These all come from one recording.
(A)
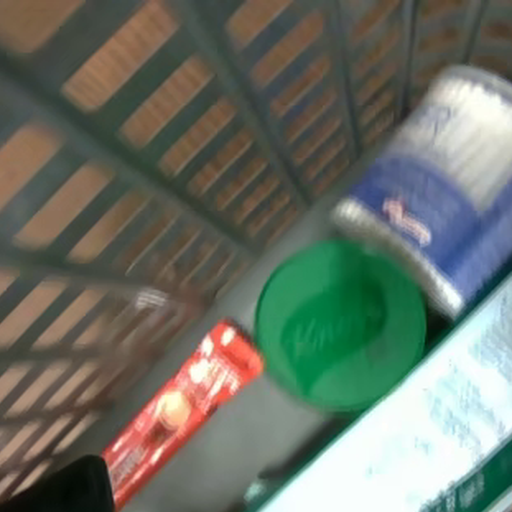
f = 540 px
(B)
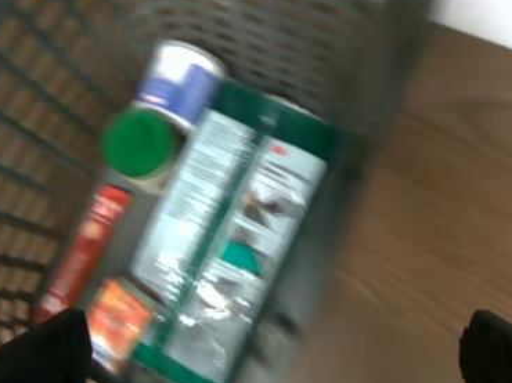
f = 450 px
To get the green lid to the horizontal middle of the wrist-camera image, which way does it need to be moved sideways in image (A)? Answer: left
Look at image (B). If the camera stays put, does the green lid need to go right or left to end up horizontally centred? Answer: right
